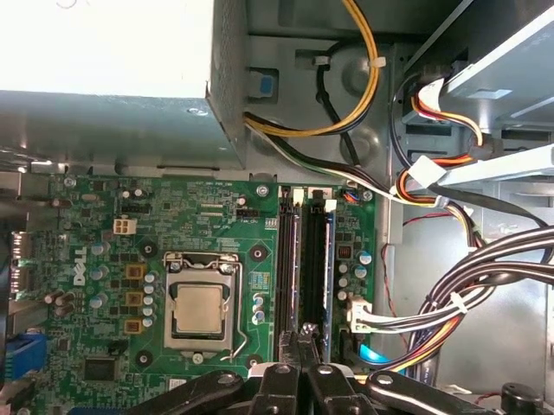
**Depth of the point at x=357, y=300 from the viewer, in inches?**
8.8 in

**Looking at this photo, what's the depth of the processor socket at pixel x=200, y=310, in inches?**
9.1 in

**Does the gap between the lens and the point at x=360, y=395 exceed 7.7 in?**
No

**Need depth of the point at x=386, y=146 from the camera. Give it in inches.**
10.0 in

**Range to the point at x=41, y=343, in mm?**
230 mm

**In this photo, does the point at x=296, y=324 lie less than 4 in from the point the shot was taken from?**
No

